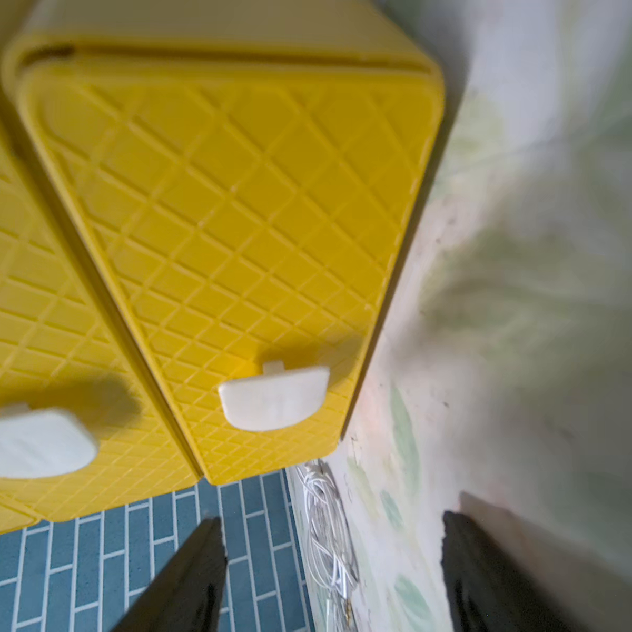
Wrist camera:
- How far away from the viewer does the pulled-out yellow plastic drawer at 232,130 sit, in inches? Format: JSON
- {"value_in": 2.4}
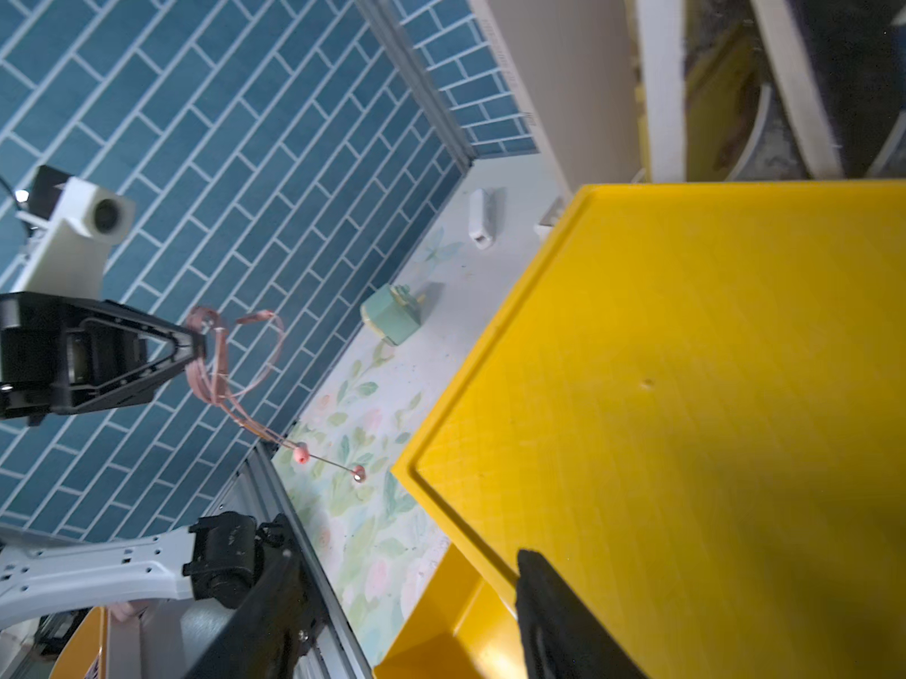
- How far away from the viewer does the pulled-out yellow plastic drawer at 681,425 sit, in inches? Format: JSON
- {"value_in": 5.8}
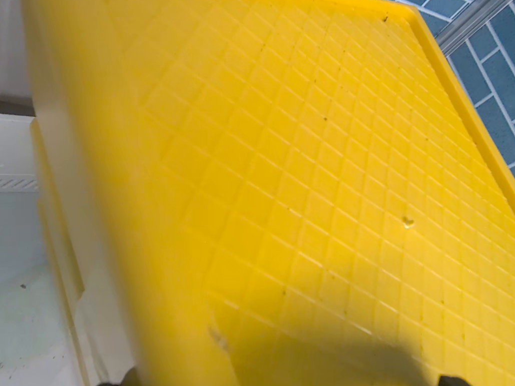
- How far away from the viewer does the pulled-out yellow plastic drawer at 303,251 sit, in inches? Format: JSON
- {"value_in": 3.6}
